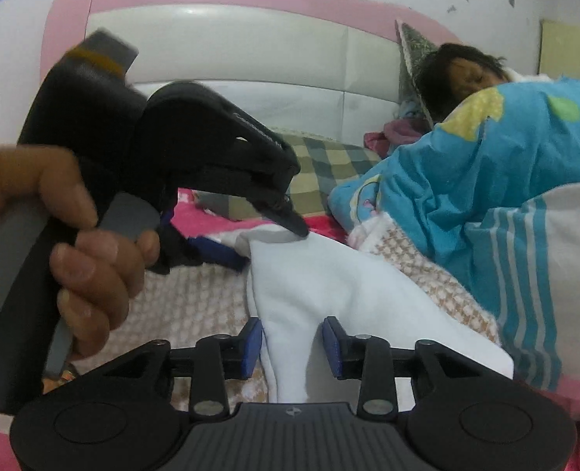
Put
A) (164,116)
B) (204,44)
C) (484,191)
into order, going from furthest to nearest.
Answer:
(204,44), (484,191), (164,116)

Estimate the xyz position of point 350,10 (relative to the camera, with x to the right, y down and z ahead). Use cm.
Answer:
(15.6, -60.5, 58.9)

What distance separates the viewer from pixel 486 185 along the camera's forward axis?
0.309 meters

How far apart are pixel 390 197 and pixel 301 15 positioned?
517 mm

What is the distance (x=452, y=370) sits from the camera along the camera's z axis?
0.068 metres

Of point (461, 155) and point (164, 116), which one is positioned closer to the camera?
point (164, 116)

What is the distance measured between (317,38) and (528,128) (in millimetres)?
528

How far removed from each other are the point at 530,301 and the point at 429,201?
19.2cm

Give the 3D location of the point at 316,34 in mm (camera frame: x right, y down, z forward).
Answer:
(61, -489, 578)

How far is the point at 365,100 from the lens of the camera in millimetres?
708

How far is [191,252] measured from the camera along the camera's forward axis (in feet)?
0.587

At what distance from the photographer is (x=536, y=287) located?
0.198 m

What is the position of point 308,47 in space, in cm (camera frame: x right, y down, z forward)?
(4.1, -45.1, 58.6)

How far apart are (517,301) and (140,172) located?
0.331 m

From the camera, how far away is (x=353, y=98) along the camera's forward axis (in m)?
0.696

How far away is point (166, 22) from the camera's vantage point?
1.506 feet

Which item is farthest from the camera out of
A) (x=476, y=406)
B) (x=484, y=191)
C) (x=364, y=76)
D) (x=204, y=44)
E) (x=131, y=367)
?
(x=364, y=76)

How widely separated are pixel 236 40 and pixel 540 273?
2.193 ft

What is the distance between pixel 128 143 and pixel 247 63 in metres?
0.577

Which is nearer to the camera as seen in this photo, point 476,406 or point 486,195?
point 476,406

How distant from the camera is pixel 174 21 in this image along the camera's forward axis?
1.520ft

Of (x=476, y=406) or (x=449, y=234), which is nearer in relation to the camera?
(x=476, y=406)

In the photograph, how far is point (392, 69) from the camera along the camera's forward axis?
2.264 feet
